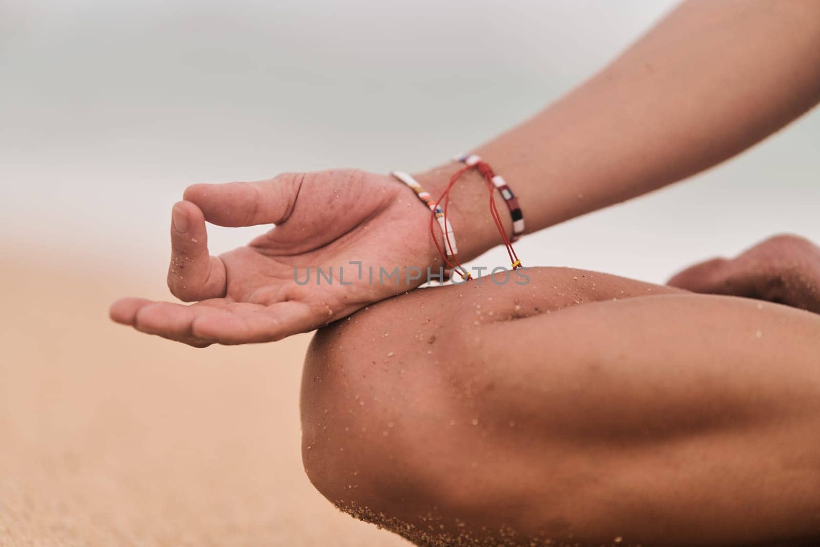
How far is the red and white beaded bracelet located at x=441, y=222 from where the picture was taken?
54.6 cm
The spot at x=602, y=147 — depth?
57.3 cm
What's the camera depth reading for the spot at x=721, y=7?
58.6 cm
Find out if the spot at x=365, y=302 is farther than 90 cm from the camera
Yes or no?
No
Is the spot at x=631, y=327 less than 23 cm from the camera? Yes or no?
No
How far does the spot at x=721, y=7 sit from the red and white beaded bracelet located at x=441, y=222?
19.2 cm
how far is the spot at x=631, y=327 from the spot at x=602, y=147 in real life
15.1 cm
